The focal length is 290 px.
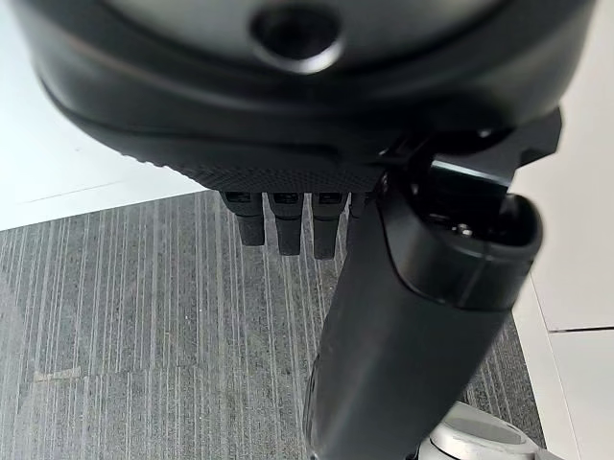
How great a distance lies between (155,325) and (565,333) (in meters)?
0.688

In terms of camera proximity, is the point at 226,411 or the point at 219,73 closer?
the point at 219,73

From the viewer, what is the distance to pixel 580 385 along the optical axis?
376 millimetres

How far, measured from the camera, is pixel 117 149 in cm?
5.9

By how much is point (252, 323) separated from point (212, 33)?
0.576 m

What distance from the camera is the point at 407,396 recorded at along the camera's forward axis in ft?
0.229

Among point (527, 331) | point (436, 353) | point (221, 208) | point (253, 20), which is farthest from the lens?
point (221, 208)

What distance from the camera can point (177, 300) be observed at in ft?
1.925

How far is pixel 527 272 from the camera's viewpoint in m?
0.055

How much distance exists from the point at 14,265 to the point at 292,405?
675 millimetres

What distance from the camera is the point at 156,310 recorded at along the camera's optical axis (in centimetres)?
58.5

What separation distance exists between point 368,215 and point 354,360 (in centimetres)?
3.6

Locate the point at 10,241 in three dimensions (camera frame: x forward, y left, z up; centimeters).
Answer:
(64.6, 70.2, -0.1)

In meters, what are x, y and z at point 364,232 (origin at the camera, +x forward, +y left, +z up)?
(0.066, -0.010, 0.002)

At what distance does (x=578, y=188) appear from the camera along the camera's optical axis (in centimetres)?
33.9

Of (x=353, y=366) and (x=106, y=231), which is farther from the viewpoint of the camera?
(x=106, y=231)

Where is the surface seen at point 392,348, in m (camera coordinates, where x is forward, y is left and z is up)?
(0.064, -0.016, -0.023)

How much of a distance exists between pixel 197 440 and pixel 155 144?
647 mm

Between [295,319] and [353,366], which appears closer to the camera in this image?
[353,366]

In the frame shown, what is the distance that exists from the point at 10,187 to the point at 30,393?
15.98 inches

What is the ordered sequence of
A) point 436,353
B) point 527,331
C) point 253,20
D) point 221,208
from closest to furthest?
point 253,20
point 436,353
point 527,331
point 221,208

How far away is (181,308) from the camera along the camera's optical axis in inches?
22.95

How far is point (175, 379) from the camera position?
55.8cm
